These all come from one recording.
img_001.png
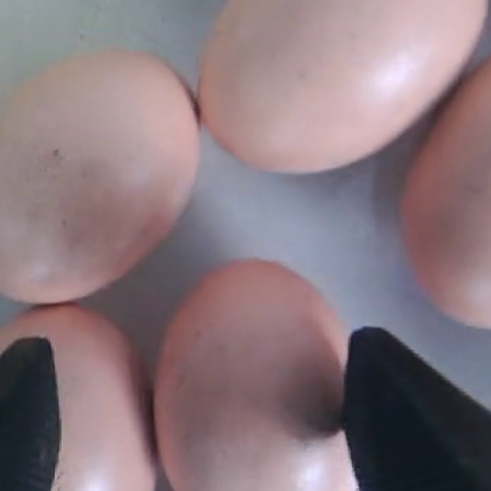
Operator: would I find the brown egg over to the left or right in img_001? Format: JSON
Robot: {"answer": "right"}
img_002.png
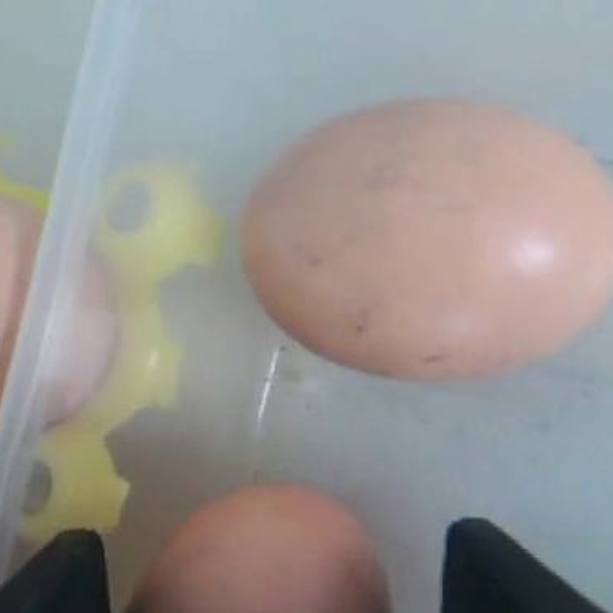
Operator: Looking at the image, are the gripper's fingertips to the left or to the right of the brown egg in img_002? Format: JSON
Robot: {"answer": "left"}
